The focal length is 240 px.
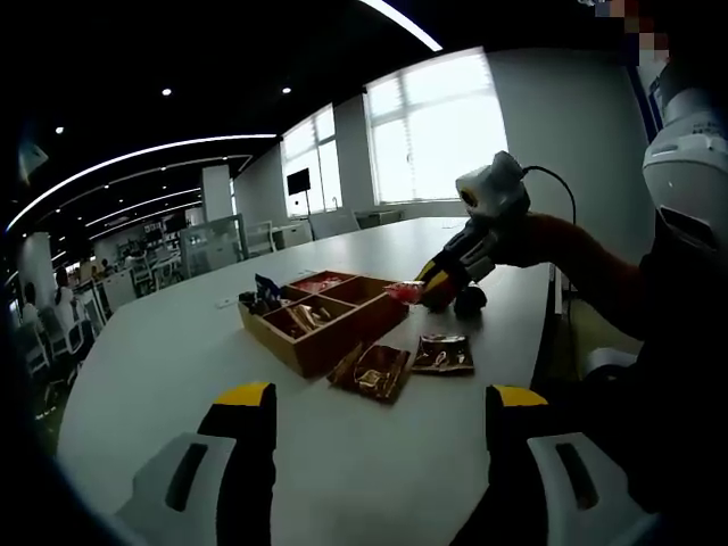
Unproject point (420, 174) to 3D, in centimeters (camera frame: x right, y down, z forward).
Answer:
(49.1, -118.3, 254.8)

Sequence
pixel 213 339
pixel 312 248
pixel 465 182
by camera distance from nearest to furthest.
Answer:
pixel 465 182, pixel 213 339, pixel 312 248

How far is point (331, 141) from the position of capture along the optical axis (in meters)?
3.269

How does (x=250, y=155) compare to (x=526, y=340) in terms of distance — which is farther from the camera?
(x=250, y=155)

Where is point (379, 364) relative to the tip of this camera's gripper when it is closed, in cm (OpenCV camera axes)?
(0.4, 3.8, 10.8)

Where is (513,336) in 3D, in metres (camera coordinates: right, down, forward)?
(0.173, 0.075, 0.263)

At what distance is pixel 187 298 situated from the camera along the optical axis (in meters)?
0.567

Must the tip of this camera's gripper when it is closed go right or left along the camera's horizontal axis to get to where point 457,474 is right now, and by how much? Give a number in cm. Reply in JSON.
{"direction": "right", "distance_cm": 5.8}

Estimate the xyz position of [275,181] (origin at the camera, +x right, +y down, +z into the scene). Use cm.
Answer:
(-212.5, -199.7, 437.2)

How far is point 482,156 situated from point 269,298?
2.442 m

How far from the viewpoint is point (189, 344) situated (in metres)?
0.311

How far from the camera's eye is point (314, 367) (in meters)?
0.247

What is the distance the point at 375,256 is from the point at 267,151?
5043 mm

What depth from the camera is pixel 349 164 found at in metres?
3.104

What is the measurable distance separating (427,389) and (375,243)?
835 millimetres

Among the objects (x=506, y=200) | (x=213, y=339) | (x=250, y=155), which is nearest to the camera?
(x=506, y=200)

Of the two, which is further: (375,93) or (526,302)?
(375,93)

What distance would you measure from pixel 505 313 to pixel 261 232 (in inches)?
133.42

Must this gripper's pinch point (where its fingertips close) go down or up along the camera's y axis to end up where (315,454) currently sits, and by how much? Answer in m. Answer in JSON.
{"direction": "down", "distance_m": 0.088}

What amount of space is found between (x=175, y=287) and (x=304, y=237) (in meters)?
2.853

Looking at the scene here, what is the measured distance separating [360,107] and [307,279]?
321.3 centimetres

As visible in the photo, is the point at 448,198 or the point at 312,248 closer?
the point at 312,248

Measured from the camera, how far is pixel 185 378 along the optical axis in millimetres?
223

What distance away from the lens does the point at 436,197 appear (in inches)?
99.26

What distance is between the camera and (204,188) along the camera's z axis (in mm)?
4086

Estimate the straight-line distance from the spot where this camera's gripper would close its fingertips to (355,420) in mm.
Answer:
94

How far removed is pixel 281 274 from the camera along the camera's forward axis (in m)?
0.689
